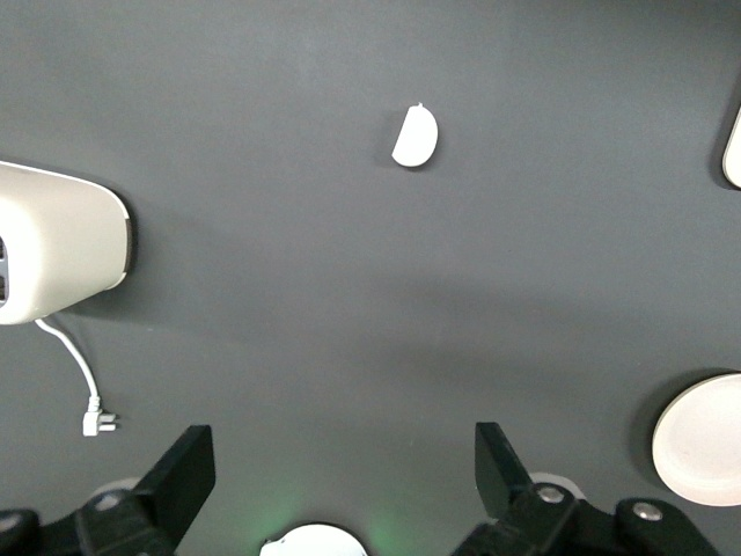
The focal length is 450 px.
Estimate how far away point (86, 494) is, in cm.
68.9
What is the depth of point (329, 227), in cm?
55.1
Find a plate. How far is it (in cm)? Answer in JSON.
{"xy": [699, 440], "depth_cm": 59.2}
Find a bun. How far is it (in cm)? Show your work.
Pixel: (413, 134)
Opposite edges: (408, 167), (427, 109)
Span in the image = √((427 − 408)² + (167 − 109)²) = 61 px
Real span ≈ 6.6 cm
Distance from the camera = focal length × real span ÷ span in the image = 450 × 6.6 ÷ 61 = 48.7 cm
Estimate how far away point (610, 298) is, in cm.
55.5
